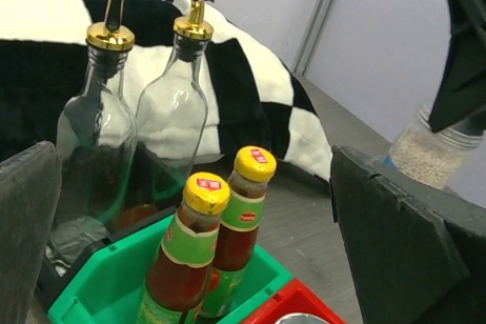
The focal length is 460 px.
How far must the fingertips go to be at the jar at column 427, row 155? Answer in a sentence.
Right now, the jar at column 427, row 155 is 319 millimeters from the gripper tips.
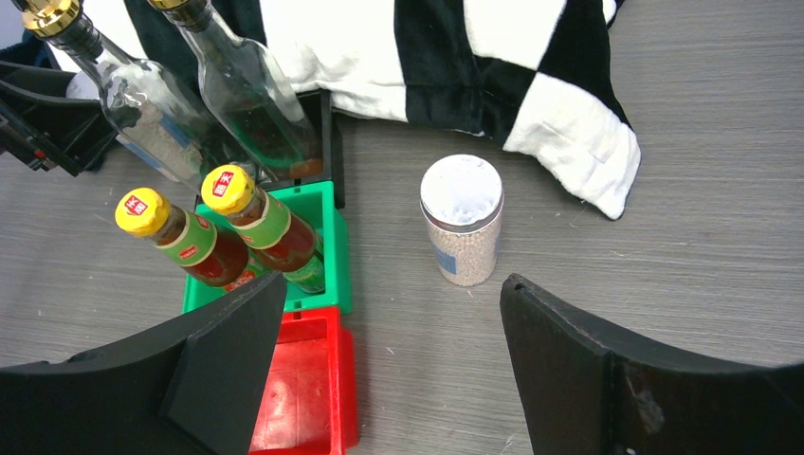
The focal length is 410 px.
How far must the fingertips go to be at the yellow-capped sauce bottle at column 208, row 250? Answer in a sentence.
Right now, the yellow-capped sauce bottle at column 208, row 250 is 221 millimeters from the gripper tips.
